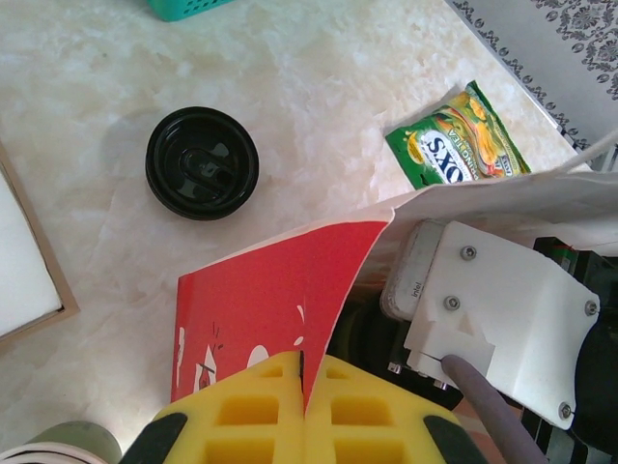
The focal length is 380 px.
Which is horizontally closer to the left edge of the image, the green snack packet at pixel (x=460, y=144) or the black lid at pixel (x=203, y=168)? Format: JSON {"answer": "the black lid"}
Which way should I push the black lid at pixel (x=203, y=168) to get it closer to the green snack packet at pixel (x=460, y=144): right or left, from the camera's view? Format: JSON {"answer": "right"}
